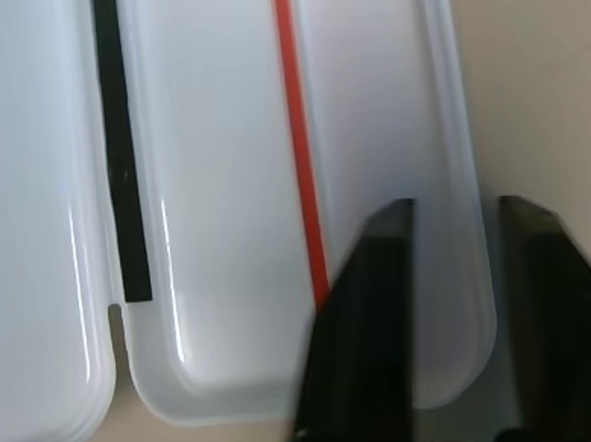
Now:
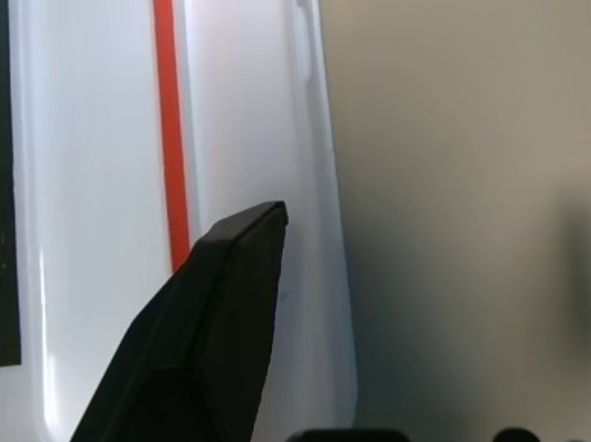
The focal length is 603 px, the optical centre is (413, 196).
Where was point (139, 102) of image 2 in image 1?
[251, 31]
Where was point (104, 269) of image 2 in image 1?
[226, 206]
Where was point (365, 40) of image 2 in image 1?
out of view
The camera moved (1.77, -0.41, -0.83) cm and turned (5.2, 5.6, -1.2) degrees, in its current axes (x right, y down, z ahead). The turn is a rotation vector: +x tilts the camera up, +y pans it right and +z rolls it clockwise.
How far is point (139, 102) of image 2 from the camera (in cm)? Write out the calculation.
In image 1: (251, 31)
Lens distortion: small
Without the rotation = (251, 31) rotated by (-5.2, -5.6, 1.2) degrees = (193, 80)
Disparity in x = 193 − 139 = 54 px
Pixels from centre = 193 − 413 = -220 px
Depth = (focal length × move right − pixels from centre × move ahead) ÷ disparity = (603 × 1.77 − (-220) × (-0.83)) ÷ 54 = (1067.31 − 182.6) ÷ 54 = 884.71 ÷ 54 = 16.4 cm
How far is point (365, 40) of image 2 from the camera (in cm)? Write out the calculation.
In image 1: out of view, so can't triangulate
Depth ≈ 16.0 cm
